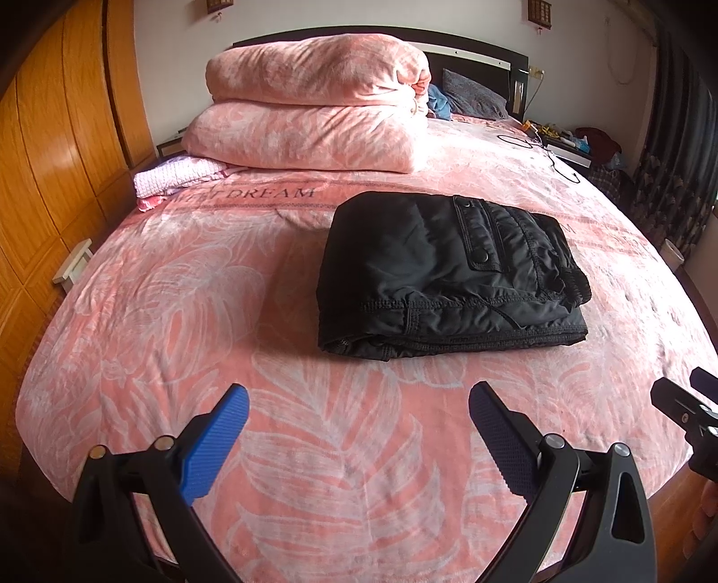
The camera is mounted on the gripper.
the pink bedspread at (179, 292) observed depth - 30.6 centimetres
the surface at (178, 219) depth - 42.4 centimetres
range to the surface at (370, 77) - 37.1 centimetres
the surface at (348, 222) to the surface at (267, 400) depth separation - 6.2 centimetres
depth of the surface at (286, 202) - 42.5 centimetres
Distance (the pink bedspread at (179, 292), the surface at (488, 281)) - 35.9 centimetres
